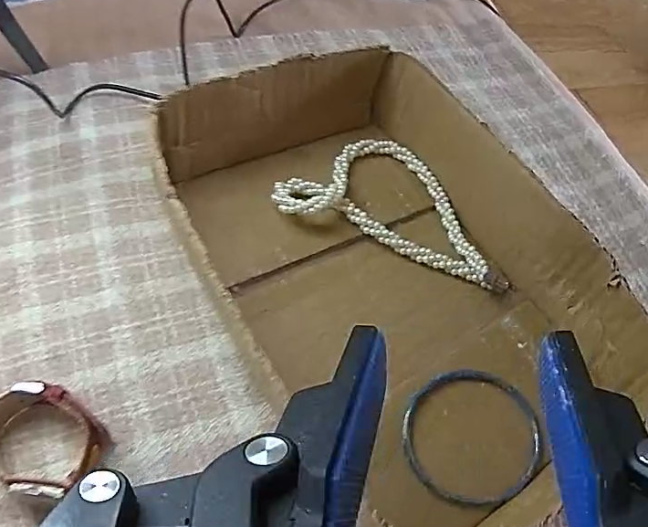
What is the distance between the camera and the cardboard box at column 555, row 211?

roughly 28.5 centimetres

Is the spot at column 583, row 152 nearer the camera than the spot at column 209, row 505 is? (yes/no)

no

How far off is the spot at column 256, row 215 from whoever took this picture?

roughly 32.1 centimetres

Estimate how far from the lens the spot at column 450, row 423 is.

roughly 26.5 centimetres

